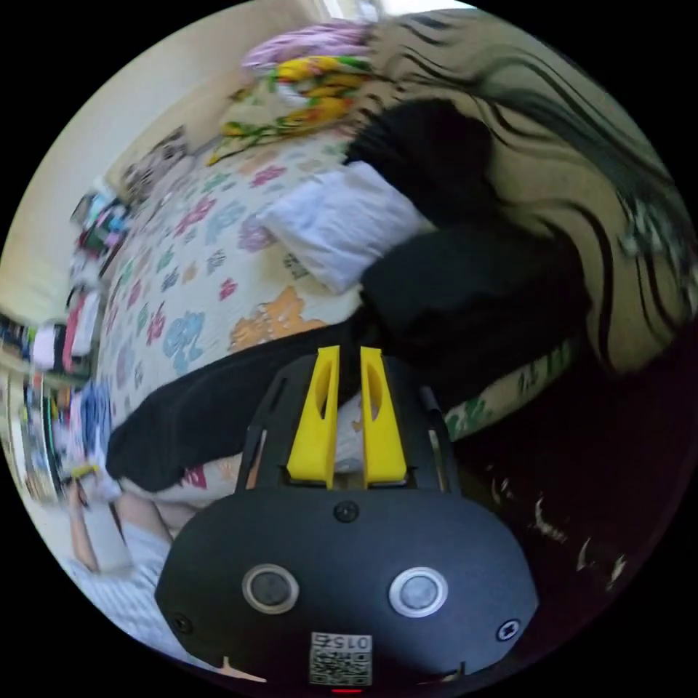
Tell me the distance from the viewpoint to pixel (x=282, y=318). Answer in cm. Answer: about 27.0 centimetres
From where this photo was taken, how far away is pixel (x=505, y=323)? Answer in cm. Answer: about 14.9 centimetres
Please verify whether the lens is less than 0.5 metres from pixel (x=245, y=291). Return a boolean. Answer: true
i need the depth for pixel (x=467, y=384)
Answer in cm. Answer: about 17.6 centimetres
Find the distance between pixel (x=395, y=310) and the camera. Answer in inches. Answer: about 6.5 inches
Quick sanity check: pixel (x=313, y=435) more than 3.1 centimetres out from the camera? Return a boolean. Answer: true
